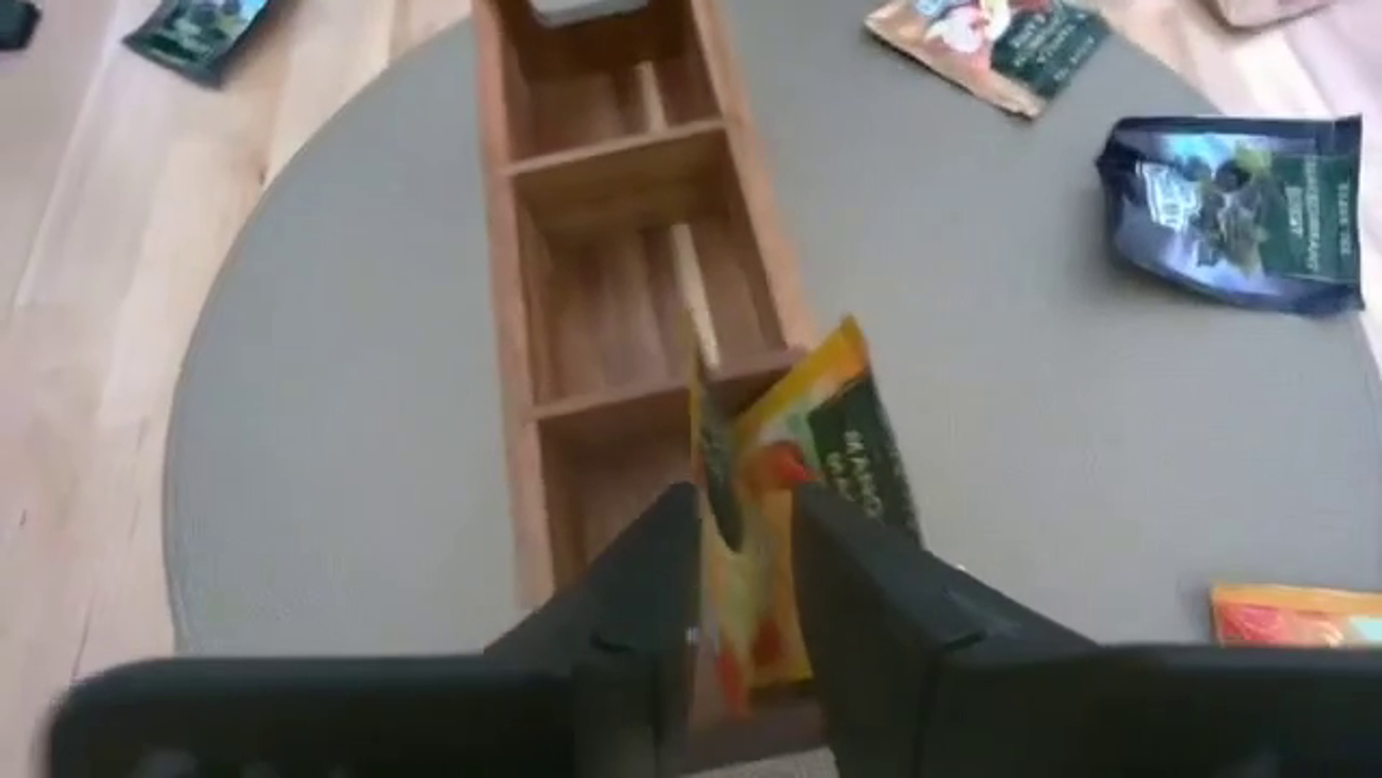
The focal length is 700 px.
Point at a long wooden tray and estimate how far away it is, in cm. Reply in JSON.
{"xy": [566, 282], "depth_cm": 23.0}
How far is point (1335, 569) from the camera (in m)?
0.182
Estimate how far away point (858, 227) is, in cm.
23.9
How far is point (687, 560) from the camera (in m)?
0.079
